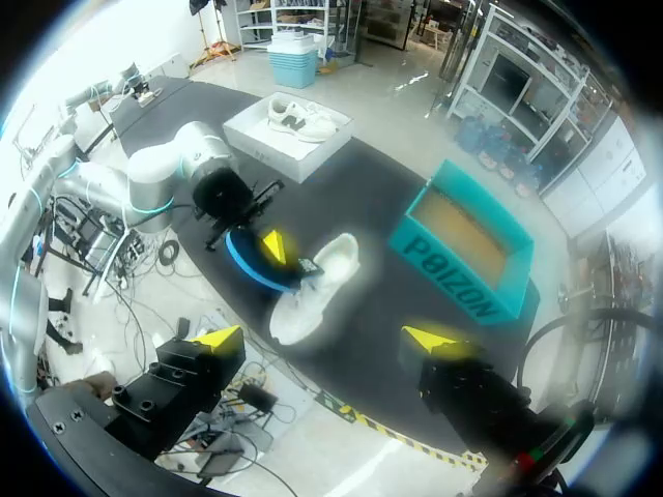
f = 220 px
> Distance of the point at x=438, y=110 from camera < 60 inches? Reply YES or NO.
NO
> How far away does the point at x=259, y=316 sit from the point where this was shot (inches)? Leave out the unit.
20.2
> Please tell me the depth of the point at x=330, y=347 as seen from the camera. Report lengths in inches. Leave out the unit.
19.4
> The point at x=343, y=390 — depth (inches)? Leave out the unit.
17.9
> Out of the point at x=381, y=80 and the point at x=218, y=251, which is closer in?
point at x=218, y=251
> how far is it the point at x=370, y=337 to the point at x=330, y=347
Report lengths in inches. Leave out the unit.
3.9
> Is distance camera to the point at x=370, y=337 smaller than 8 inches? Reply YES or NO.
NO
